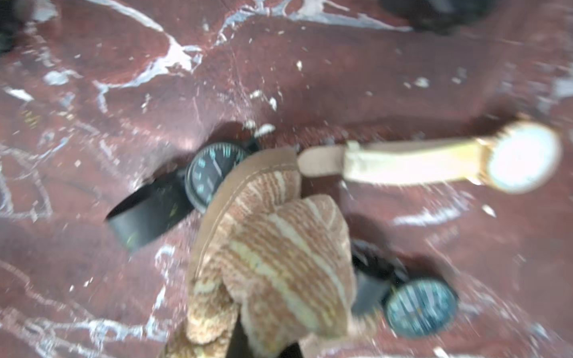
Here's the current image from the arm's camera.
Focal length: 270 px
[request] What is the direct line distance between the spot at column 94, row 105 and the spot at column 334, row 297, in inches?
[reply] Best guess: 6.0 inches.
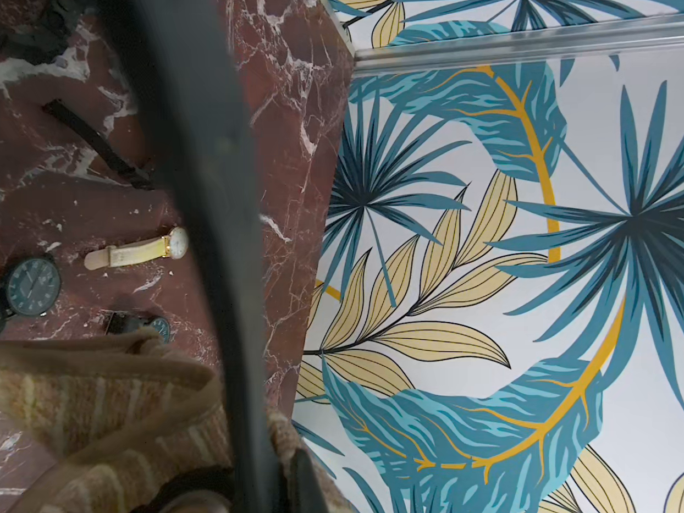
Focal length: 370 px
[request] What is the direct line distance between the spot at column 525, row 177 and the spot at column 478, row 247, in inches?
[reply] Best guess: 5.1 inches.
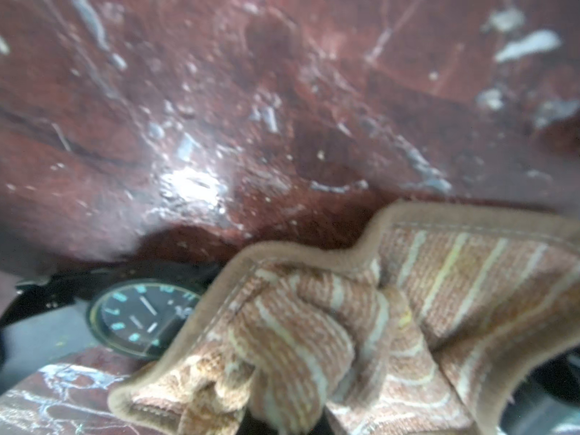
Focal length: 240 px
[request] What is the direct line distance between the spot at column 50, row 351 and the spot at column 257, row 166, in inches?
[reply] Best guess: 3.7 inches.
